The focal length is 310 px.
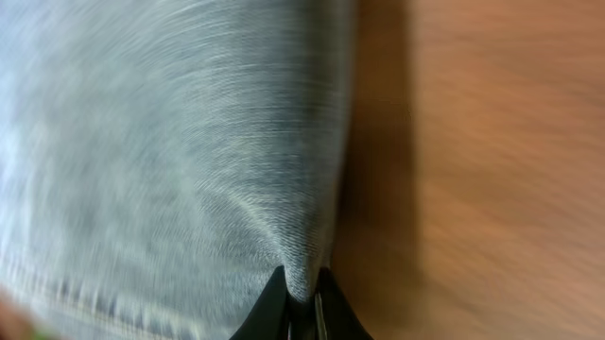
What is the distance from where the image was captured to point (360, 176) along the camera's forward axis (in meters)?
0.104

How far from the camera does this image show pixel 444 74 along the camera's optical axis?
88mm

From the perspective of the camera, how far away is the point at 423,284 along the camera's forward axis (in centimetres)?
10.0

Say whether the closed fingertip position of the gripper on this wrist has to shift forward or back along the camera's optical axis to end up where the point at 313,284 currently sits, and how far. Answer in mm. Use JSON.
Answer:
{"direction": "back", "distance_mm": 17}

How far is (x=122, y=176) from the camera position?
0.164 metres

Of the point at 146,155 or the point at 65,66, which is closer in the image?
the point at 146,155

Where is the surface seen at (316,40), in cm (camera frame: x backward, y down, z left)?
(-10.1, -4.2, -0.5)

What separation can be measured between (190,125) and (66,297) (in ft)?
0.648

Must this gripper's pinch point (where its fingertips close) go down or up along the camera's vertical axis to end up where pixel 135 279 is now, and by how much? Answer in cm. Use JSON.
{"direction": "down", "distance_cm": 3.0}

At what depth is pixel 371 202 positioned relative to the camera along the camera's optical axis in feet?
0.341

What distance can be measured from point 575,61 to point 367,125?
5.4cm

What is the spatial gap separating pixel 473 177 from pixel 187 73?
11.2 centimetres

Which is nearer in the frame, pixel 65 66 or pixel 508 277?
pixel 508 277

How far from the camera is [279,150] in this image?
0.112 meters

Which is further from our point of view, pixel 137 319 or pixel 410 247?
pixel 137 319

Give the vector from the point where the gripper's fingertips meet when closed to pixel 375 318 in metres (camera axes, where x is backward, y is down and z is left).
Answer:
(-0.015, 0.019, -0.028)

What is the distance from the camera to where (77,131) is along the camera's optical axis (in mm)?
176

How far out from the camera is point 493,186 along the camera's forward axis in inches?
3.40

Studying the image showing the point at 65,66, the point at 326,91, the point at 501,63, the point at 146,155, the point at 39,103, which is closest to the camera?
the point at 501,63

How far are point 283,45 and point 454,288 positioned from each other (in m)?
0.097

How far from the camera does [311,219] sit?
105 mm

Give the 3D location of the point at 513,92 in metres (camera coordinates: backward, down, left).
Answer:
(-0.081, -0.020, -0.057)

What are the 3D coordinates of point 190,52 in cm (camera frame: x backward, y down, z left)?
(-12.4, -4.7, 4.4)

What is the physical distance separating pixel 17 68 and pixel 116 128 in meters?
0.107

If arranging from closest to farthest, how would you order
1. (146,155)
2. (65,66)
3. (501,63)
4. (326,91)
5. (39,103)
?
1. (501,63)
2. (326,91)
3. (146,155)
4. (65,66)
5. (39,103)

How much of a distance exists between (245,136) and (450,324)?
9.6 cm

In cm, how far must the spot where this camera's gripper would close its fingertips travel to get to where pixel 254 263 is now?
3.6
